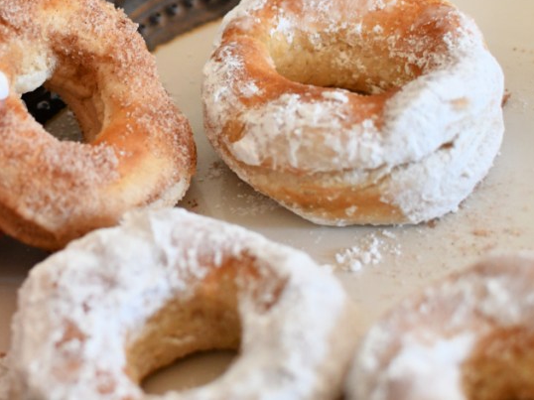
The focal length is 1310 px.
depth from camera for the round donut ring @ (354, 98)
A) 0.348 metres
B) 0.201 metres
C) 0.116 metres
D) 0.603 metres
A
